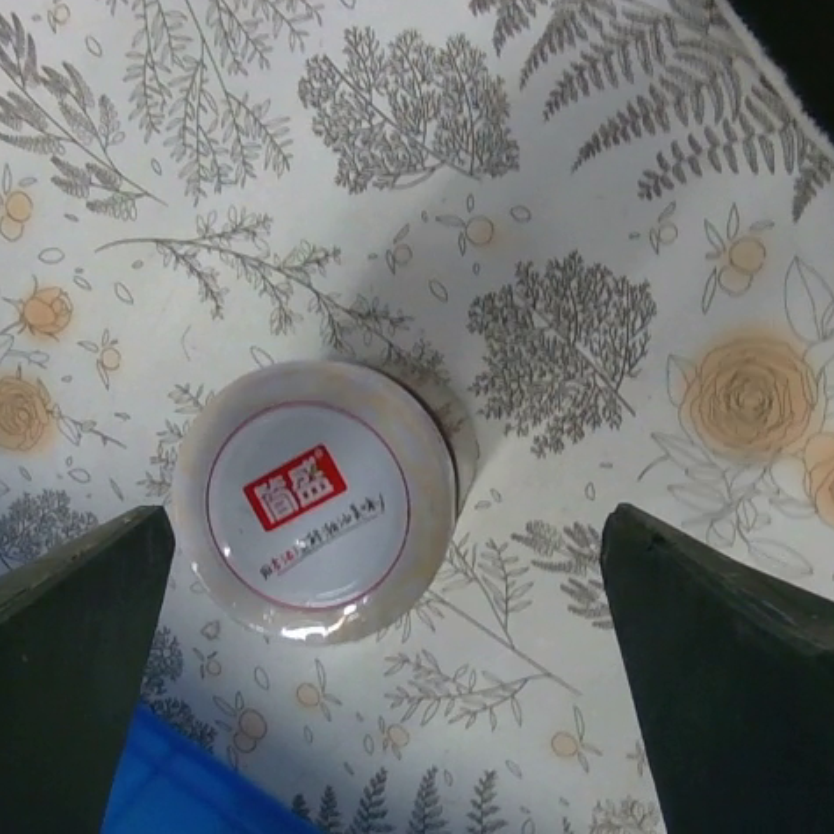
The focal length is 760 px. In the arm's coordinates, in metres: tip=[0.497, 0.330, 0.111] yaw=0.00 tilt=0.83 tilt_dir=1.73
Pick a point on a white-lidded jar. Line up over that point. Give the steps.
White-lidded jar: at (315, 474)
Where the gripper would land: (388, 508)
Error right in the image ≈ -0.016 m
Error up in the image ≈ 0.007 m
Image right, in the arm's axes = (cos(yaw), sin(yaw)) = (cos(0.00), sin(0.00)) = (1.000, 0.000)
Image up, in the arm's axes = (-sin(yaw), cos(yaw)) = (0.000, 1.000)
Move = error right * image right + error up * image up = -0.016 * (1.000, 0.000) + 0.007 * (0.000, 1.000) = (-0.016, 0.007) m
Target = tip + move = (0.497, 0.330) + (-0.016, 0.007) = (0.481, 0.337) m
Distance to move = sqrt((-0.016)^2 + 0.007^2) = 0.017 m
Already lined up (within 0.02 m)? 0.017 < 0.02, so yes
